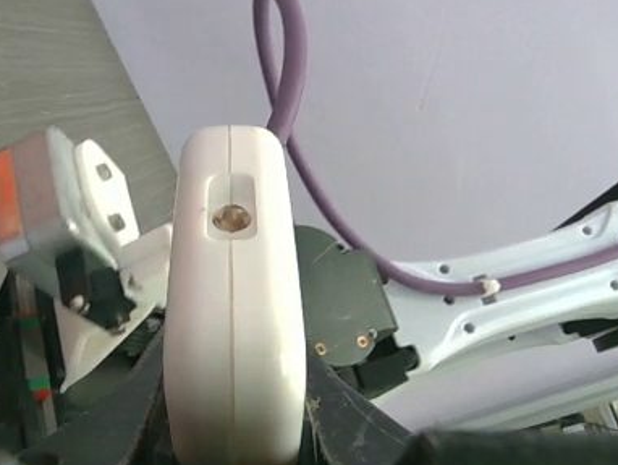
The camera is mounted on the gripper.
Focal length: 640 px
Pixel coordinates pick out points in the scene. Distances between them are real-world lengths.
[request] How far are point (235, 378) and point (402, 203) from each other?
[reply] Approximately 772 mm.
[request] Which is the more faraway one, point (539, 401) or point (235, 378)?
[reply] I'd go with point (539, 401).
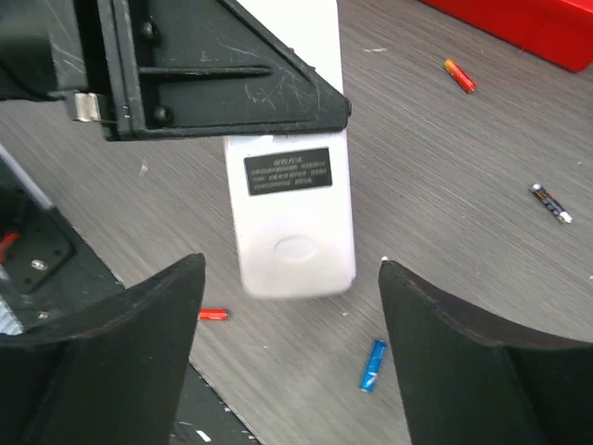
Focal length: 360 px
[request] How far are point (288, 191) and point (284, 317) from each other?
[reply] Approximately 202 mm.
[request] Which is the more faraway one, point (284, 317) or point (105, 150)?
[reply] I'd go with point (105, 150).
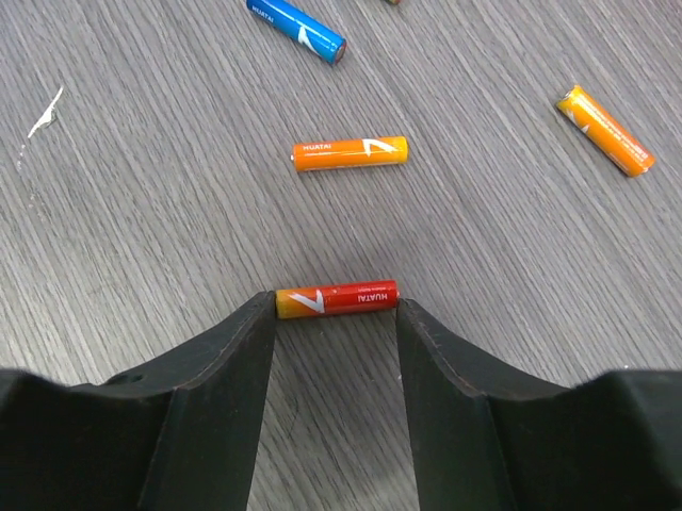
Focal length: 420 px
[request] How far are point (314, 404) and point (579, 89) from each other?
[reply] Approximately 157 mm.
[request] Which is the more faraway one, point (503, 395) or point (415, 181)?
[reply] I'd go with point (415, 181).
